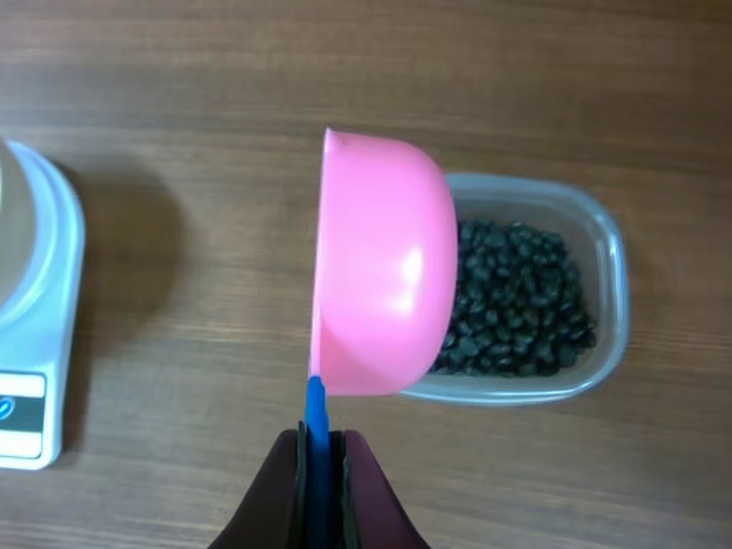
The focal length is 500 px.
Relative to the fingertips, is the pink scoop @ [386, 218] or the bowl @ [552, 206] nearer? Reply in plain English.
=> The pink scoop — that one's closer.
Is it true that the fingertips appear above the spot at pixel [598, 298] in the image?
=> No.
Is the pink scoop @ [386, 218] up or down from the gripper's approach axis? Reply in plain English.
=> Go up.
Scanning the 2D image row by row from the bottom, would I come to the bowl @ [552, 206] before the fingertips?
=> No.
